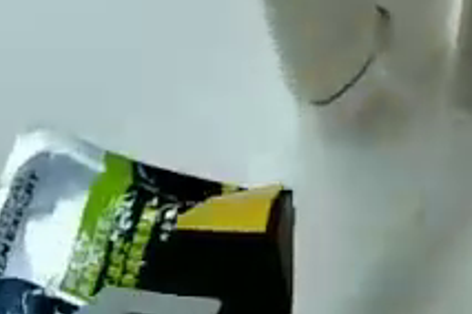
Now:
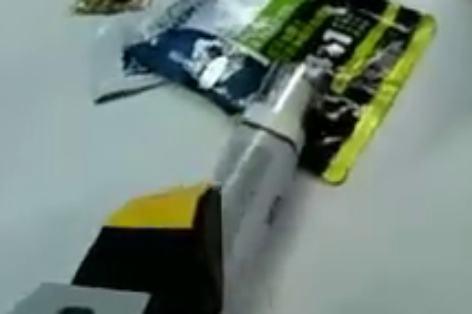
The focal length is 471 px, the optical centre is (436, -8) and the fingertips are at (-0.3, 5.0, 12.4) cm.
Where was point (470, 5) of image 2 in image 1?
[342, 146]
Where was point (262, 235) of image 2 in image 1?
out of view
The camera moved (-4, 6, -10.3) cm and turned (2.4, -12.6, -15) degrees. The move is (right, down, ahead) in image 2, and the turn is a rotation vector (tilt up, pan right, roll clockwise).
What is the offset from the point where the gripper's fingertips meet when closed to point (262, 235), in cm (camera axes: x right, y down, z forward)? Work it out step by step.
Same point in image 1: out of view, so can't triangulate
Estimated depth ≈ 16.5 cm
Right of the camera ≈ -7.1 cm
Down from the camera ≈ 10.0 cm
Offset = (right, down, depth) − fingertips = (-7.1, 10.0, 16.5) − (-0.3, 5.0, 12.4) = (-6.8, 5.0, 4.1) cm
If I closed now, would that point be between the fingertips? no
